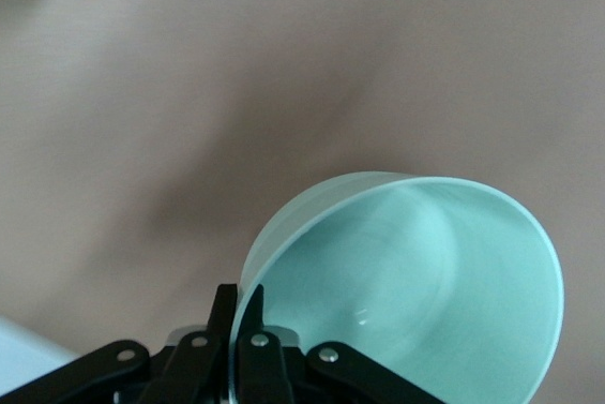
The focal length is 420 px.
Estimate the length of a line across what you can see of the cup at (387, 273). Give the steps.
True span ≈ 11.1 cm
Edge pixels: (257, 240), (562, 318)
Apparent span = √((562 - 257)² + (318 - 240)²) = 315 px
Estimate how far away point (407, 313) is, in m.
0.190
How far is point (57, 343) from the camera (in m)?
0.217
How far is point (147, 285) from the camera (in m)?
0.217
